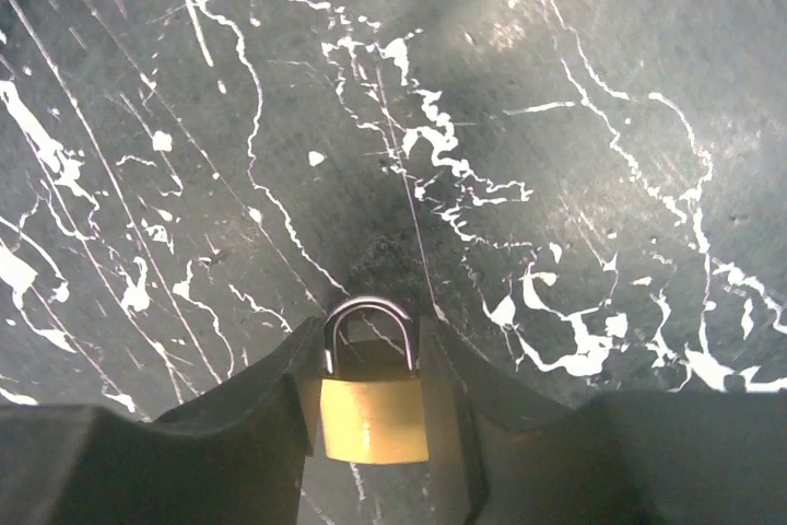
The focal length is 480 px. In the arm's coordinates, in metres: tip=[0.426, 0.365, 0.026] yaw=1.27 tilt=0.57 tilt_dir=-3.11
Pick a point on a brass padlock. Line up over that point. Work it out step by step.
Brass padlock: at (373, 398)
Where the gripper would land: (357, 316)
Offset right in the picture ≈ 0.008 m
Offset up in the picture ≈ -0.022 m
Picture right, in the arm's axes = (cos(yaw), sin(yaw)) = (cos(1.27), sin(1.27)) = (0.296, 0.955)
Picture up, in the arm's axes = (-sin(yaw), cos(yaw)) = (-0.955, 0.296)
Move = offset right × picture right + offset up × picture up = 0.008 × (0.296, 0.955) + (-0.022) × (-0.955, 0.296) = (0.023, 0.001) m
Target = tip + move = (0.426, 0.365) + (0.023, 0.001) = (0.449, 0.366) m
Length of the move = √(0.023² + 0.001²) = 0.023 m
Lined up before moving (within 0.02 m)? 0.023 ≥ 0.02, so no
